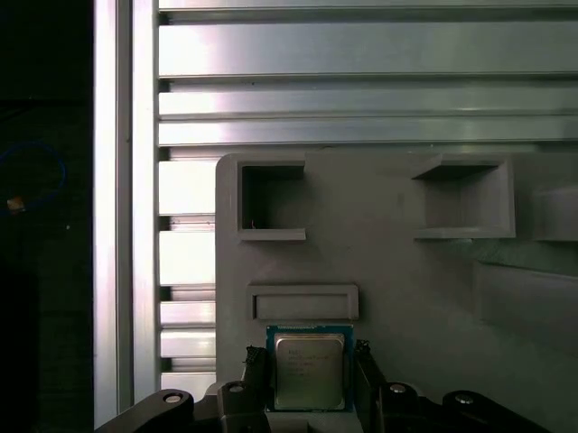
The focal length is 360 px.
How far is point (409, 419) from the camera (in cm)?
9.4
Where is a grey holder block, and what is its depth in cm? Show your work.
Location: (328, 301)
Opposite edges: (247, 302), (358, 302)
Size in the image = 358 - 247 = 111 px
Actual size ≈ 5.7 cm
Depth = focal length × actual size / size in the image = 360 × 5.7 / 111 = 18.5 cm
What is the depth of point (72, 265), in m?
1.045
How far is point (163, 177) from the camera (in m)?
0.203
